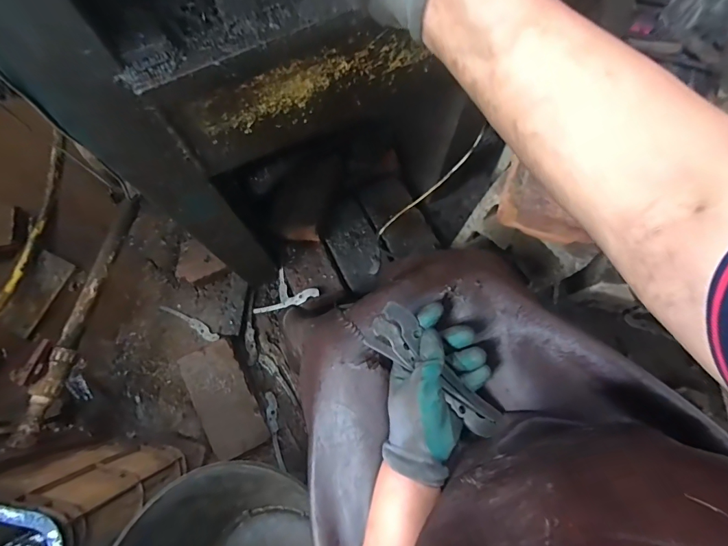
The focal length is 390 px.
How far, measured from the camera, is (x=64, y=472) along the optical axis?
63.3 cm

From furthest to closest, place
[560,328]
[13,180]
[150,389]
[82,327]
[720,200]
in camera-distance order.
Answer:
[13,180] → [150,389] → [82,327] → [560,328] → [720,200]

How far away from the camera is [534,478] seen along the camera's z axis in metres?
0.253

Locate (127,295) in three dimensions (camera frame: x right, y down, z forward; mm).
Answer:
(-590, 58, 982)

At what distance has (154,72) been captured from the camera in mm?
337

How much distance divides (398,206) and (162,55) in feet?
2.245

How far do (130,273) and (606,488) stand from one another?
41.98 inches

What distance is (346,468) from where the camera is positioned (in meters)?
0.406

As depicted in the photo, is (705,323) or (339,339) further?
(339,339)

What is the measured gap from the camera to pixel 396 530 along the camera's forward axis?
345 mm

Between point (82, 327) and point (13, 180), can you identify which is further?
point (13, 180)

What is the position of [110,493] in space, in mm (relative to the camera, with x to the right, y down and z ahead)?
(-385, 334, 594)

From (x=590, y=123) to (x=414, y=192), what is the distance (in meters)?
0.756

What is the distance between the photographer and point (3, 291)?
91.5 cm

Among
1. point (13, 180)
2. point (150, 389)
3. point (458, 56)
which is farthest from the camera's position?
point (13, 180)

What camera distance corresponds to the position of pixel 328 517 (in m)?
0.403

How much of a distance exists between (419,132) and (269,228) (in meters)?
0.392

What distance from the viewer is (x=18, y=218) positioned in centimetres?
103.3

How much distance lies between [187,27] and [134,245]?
0.809 meters

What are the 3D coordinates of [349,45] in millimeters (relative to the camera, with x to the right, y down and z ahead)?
(-16, -247, 426)

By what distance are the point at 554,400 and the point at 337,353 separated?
0.783 ft

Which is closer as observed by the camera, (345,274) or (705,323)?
(705,323)

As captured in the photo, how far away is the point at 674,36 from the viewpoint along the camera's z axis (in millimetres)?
463
